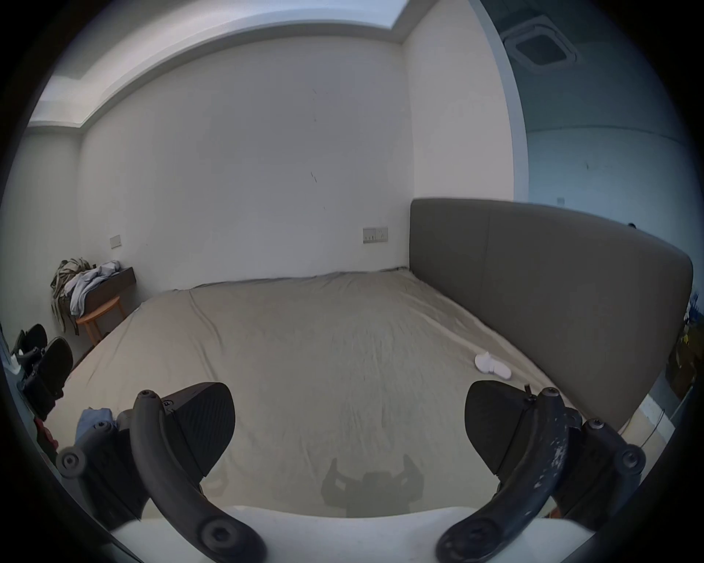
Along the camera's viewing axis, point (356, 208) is 1308 mm out.
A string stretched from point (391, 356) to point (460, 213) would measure 672 mm.
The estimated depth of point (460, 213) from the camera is 812 mm.
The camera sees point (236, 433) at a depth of 362 mm.
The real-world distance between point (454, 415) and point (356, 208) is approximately 1233 mm.
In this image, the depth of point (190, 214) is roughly 1085 mm.
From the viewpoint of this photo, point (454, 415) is 412 mm away.
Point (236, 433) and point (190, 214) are 1373 mm apart.
